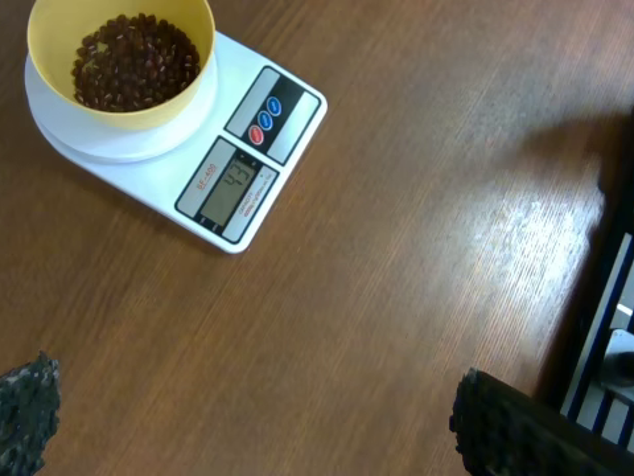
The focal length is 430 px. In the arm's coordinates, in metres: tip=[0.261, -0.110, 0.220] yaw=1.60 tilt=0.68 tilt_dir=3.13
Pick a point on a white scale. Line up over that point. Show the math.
White scale: at (205, 167)
Where the gripper would land: (250, 353)
Offset right in the picture ≈ -0.037 m
Offset up in the picture ≈ 0.137 m
Picture right, in the arm's axes = (cos(yaw), sin(yaw)) = (cos(1.60), sin(1.60)) = (-0.029, 1.000)
Picture up, in the arm's axes = (-sin(yaw), cos(yaw)) = (-1.000, -0.029)
Move = offset right × picture right + offset up × picture up = -0.037 × (-0.029, 1.000) + 0.137 × (-1.000, -0.029) = (-0.136, -0.041) m
Target = tip + move = (0.261, -0.110) + (-0.136, -0.041) = (0.125, -0.151) m
Length of the move = √((-0.136)² + (-0.041)²) = 0.142 m
Already lined up (within 0.02 m)? 0.142 ≥ 0.02, so no
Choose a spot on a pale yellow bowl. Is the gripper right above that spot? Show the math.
Pale yellow bowl: at (65, 20)
Where the gripper would land: (250, 353)
Offset right in the picture ≈ -0.134 m
Offset up in the picture ≈ 0.226 m
Picture right, in the arm's axes = (cos(yaw), sin(yaw)) = (cos(1.60), sin(1.60)) = (-0.029, 1.000)
Picture up, in the arm's axes = (-sin(yaw), cos(yaw)) = (-1.000, -0.029)
Move = offset right × picture right + offset up × picture up = -0.134 × (-0.029, 1.000) + 0.226 × (-1.000, -0.029) = (-0.222, -0.141) m
Target = tip + move = (0.261, -0.110) + (-0.222, -0.141) = (0.039, -0.251) m
Length of the move = √((-0.222)² + (-0.141)²) = 0.263 m
Lined up (within 0.02 m)? 0.263 ≥ 0.02, so no
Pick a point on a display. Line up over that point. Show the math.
Display: at (234, 183)
Where the gripper would land: (250, 353)
Offset right in the picture ≈ -0.014 m
Offset up in the picture ≈ 0.126 m
Picture right, in the arm's axes = (cos(yaw), sin(yaw)) = (cos(1.60), sin(1.60)) = (-0.029, 1.000)
Picture up, in the arm's axes = (-sin(yaw), cos(yaw)) = (-1.000, -0.029)
Move = offset right × picture right + offset up × picture up = -0.014 × (-0.029, 1.000) + 0.126 × (-1.000, -0.029) = (-0.126, -0.018) m
Target = tip + move = (0.261, -0.110) + (-0.126, -0.018) = (0.135, -0.128) m
Length of the move = √((-0.126)² + (-0.018)²) = 0.127 m
Already lined up (within 0.02 m)? 0.127 ≥ 0.02, so no
